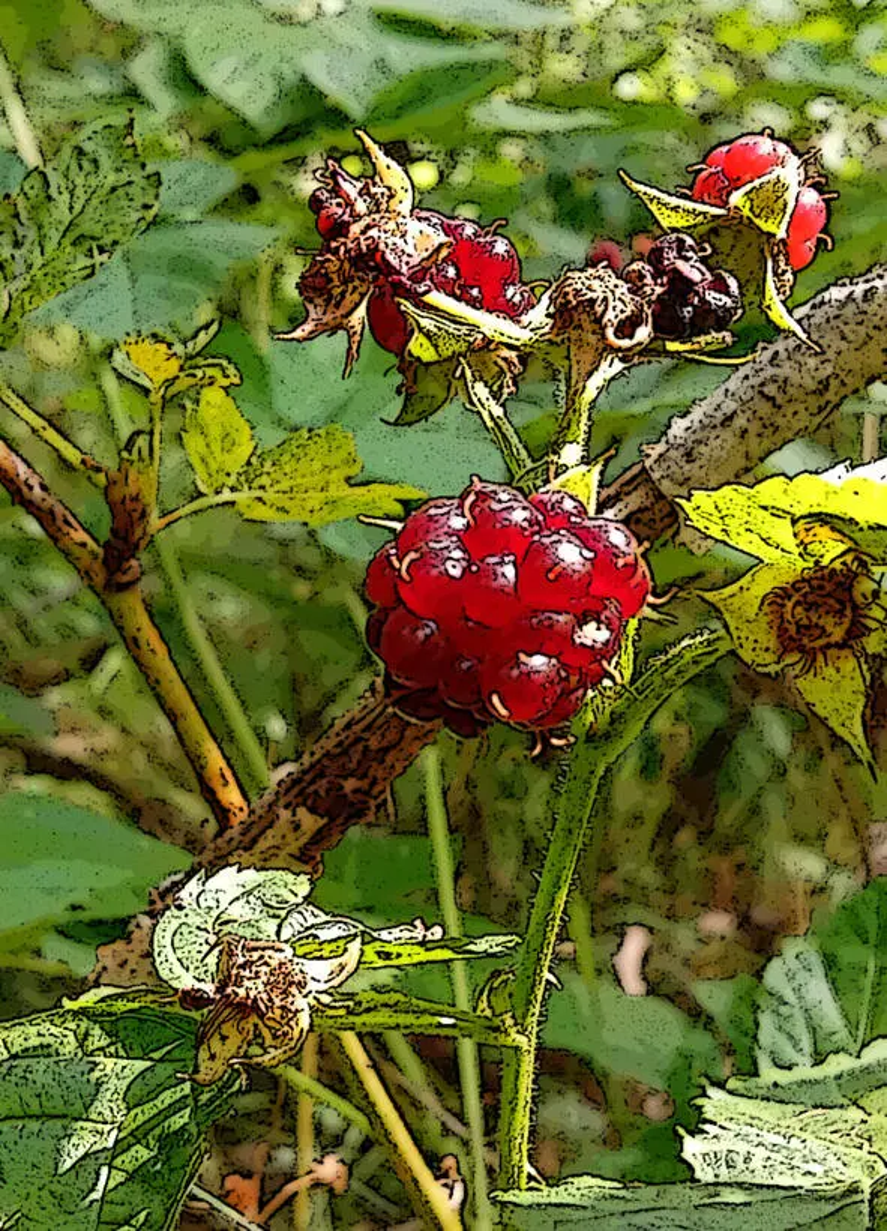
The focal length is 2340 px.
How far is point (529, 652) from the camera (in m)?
0.141
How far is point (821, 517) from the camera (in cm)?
13.5
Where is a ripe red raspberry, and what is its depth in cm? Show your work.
Location: (502, 608)
Endpoints: (375, 650), (640, 557)
Size in pixels = sqrt((640 - 375)^2 + (650 - 557)^2) = 281 px
Physical size ≈ 1.7 cm
Depth = focal length * physical size / size in pixels = 2340 * 1.7 / 281 = 14.2 cm
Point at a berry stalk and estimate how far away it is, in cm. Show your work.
Location: (563, 872)
Endpoints: (500, 1183), (685, 638)
Size in pixels = sqrt((685 - 500)^2 + (1183 - 638)^2) = 576 px
Physical size ≈ 3.6 cm
Depth = focal length * physical size / size in pixels = 2340 * 3.6 / 576 = 14.6 cm
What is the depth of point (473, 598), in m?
0.143
